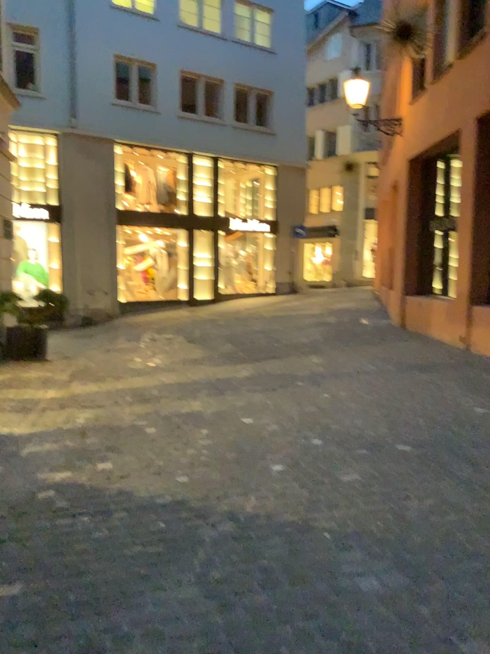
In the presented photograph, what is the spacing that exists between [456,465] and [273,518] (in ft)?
4.22

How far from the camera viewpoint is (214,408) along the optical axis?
489 cm

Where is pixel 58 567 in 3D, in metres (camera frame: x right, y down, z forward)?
(-0.80, 1.06, 2.33)

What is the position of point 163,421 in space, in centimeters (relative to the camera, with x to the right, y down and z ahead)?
(-67, 85, 453)

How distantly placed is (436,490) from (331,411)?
1738mm

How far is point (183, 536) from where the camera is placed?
2.55 metres

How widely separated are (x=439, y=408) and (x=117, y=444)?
2600 millimetres

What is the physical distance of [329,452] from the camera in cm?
359

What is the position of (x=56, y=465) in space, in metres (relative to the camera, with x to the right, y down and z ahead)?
(-1.24, 0.95, 3.57)

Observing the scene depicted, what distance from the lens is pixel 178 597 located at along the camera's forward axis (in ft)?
6.83

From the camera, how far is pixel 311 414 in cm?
459

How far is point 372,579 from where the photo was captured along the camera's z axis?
2.13 m

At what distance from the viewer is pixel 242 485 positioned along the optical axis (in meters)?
3.11

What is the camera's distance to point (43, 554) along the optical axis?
8.00 feet

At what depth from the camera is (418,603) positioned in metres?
1.99

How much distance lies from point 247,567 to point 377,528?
0.67m

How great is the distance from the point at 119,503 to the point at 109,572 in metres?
0.66
